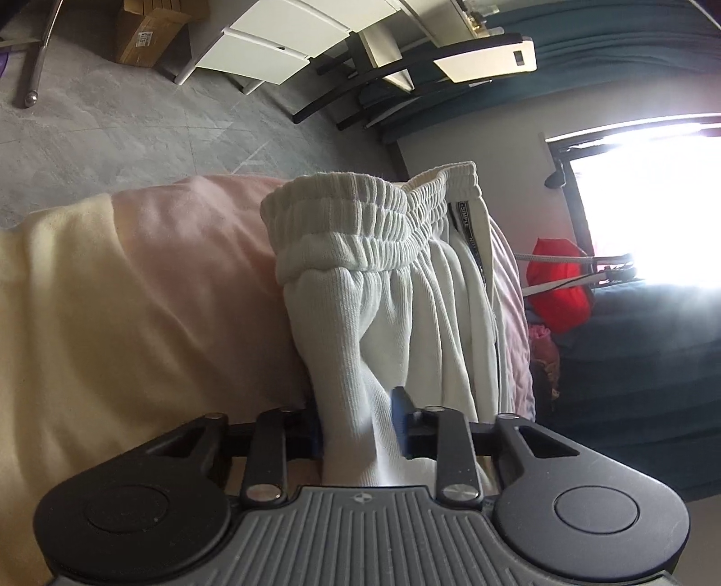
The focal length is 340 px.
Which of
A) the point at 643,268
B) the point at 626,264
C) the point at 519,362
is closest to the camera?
the point at 519,362

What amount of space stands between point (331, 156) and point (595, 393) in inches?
73.13

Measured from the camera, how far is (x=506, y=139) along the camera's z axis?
1.533 meters

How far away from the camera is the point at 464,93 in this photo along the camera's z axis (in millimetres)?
1488

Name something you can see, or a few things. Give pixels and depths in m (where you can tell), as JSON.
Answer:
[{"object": "white dresser", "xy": [288, 40], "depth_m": 0.732}, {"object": "pastel bedspread", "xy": [134, 288]}, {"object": "cardboard box", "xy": [152, 32]}, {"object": "chair", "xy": [405, 76]}]

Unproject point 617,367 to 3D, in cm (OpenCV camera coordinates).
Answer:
(137.7, 29.2, 145.2)

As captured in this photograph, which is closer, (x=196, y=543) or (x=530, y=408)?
(x=196, y=543)

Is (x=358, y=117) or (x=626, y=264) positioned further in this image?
(x=358, y=117)

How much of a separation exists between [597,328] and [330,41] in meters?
1.749

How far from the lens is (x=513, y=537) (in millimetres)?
45

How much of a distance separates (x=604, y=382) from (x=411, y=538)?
1.999 m

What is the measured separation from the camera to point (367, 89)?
5.148 ft

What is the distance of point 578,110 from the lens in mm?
1296

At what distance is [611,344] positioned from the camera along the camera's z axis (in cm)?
143.7

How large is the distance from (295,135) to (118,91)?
0.728 metres

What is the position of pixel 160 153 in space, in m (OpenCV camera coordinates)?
(-0.553, -0.430, 0.700)

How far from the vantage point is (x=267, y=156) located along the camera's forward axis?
1034 millimetres

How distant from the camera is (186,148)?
76.8 centimetres
